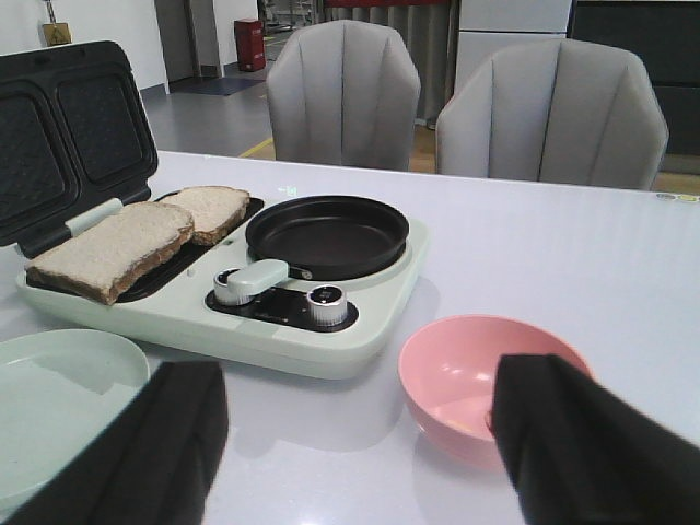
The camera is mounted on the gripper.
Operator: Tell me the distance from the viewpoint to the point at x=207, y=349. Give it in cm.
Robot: 45 cm
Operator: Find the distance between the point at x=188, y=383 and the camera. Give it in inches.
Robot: 4 in
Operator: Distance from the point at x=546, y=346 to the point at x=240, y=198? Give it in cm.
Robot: 38 cm
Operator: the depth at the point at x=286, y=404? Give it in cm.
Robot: 43 cm
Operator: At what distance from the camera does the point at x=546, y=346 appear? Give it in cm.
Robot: 41 cm
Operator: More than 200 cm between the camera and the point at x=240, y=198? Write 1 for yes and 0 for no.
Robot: 0
